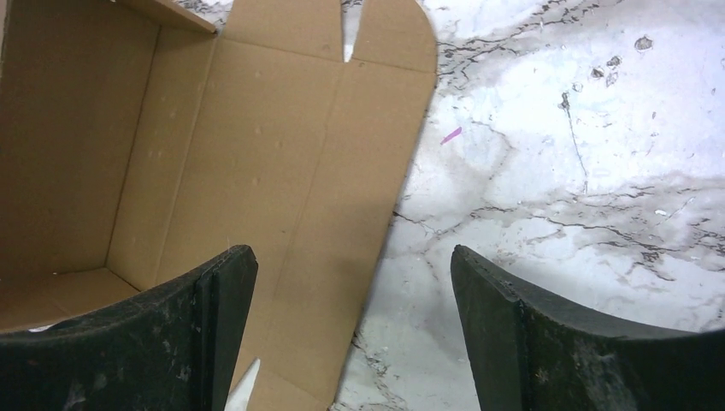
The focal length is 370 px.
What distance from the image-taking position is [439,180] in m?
0.179

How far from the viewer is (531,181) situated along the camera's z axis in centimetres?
16.4

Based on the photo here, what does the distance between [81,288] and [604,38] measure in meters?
0.309

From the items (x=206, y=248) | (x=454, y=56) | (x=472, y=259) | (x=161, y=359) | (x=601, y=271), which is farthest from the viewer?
(x=206, y=248)

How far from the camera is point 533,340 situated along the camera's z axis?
0.250 ft

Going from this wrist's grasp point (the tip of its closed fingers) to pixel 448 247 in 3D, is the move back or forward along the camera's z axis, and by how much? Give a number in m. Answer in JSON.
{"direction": "forward", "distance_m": 0.028}

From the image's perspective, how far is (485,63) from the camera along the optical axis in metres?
0.172

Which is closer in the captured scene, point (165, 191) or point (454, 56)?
point (454, 56)

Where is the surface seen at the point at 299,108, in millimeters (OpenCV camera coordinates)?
(-36, -55, 206)

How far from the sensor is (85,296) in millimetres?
219

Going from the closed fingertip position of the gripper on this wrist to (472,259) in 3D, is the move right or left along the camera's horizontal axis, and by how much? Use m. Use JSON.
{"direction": "right", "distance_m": 0.041}

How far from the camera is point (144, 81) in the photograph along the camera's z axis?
0.242 m

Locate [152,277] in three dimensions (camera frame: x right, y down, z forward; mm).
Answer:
(-140, 46, 243)

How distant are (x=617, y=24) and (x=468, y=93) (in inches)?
2.54

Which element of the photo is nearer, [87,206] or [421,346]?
[421,346]

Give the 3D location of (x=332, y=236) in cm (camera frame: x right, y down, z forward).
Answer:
(-1.7, 1.5, 19.7)

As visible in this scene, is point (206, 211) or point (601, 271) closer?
point (601, 271)

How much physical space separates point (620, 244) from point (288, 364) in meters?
0.173

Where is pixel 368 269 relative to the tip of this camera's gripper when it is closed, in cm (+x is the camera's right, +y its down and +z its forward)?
(0.7, 1.3, 4.1)

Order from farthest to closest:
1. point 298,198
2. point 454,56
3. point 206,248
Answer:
point 206,248 > point 298,198 > point 454,56

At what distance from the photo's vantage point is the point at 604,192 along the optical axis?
0.506ft

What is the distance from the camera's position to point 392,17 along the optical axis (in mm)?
187

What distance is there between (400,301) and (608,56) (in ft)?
0.467

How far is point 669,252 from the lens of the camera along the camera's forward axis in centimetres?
14.6

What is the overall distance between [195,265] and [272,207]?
0.068 m

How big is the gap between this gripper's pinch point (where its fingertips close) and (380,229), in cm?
4.2

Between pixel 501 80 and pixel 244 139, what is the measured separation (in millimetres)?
143
